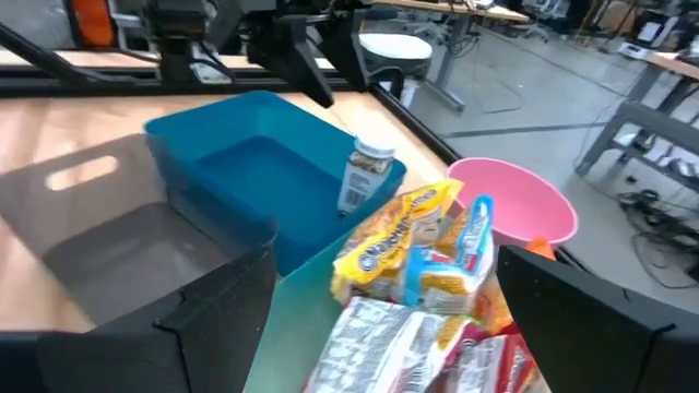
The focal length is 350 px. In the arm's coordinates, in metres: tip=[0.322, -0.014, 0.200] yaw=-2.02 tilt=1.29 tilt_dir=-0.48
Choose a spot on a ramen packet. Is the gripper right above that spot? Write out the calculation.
Ramen packet: at (401, 225)
Spot straight below the gripper: below the picture
Gap right in the picture ≈ 0.043 m
Gap up in the picture ≈ 0.139 m
Picture right, in the arm's axes = (cos(yaw), sin(yaw)) = (cos(-2.02), sin(-2.02)) = (-0.434, -0.901)
Picture up, in the arm's axes = (-sin(yaw), cos(yaw)) = (0.901, -0.434)
Move = gap right × picture right + gap up × picture up = 0.043 × (-0.434, -0.901) + 0.139 × (0.901, -0.434) = (0.107, -0.099) m
Goal = tip + move = (0.322, -0.014) + (0.107, -0.099) = (0.429, -0.113) m
Length of the move = √(0.107² + (-0.099)²) = 0.146 m
Lined up (within 0.02 m)? 0.146 ≥ 0.02, so no
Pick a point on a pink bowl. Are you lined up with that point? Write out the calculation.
Pink bowl: at (535, 212)
Spot straight below the gripper: below the picture
Gap right in the picture ≈ 0.234 m
Gap up in the picture ≈ 0.256 m
Picture right, in the arm's axes = (cos(yaw), sin(yaw)) = (cos(-2.02), sin(-2.02)) = (-0.434, -0.901)
Picture up, in the arm's axes = (-sin(yaw), cos(yaw)) = (0.901, -0.434)
Move = gap right × picture right + gap up × picture up = 0.234 × (-0.434, -0.901) + 0.256 × (0.901, -0.434) = (0.129, -0.322) m
Goal = tip + move = (0.322, -0.014) + (0.129, -0.322) = (0.451, -0.336) m
Length of the move = √(0.129² + (-0.322)²) = 0.347 m
Lined up (within 0.02 m)? 0.347 ≥ 0.02, so no
